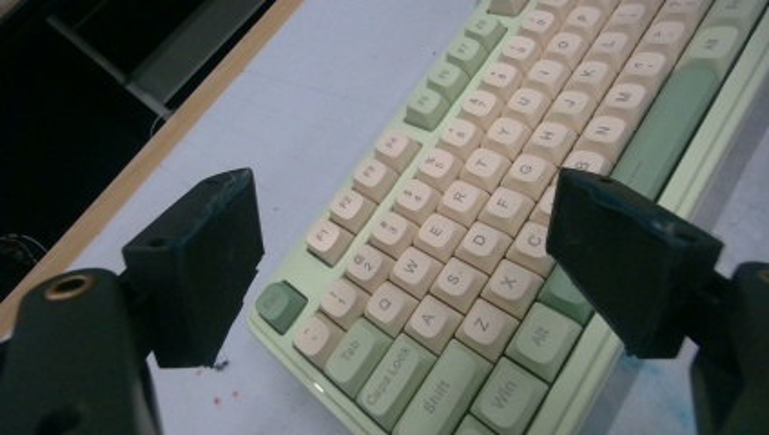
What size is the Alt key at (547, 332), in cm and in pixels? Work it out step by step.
True size ≈ 2.1 cm
Edges: (528, 366), (559, 313)
Size in the image = √((559 − 528)² + (366 − 313)²) = 61 px
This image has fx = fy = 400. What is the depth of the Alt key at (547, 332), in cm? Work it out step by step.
Depth = focal length × true size / size in the image = 400 × 2.1 / 61 = 13.8 cm
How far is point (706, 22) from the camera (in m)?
0.17
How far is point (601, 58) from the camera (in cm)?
18.1
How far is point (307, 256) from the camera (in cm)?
19.4
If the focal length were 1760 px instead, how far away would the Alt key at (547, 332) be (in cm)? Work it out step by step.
Depth = focal length × true size / size in the image = 1760 × 2.1 / 61 = 60.6 cm
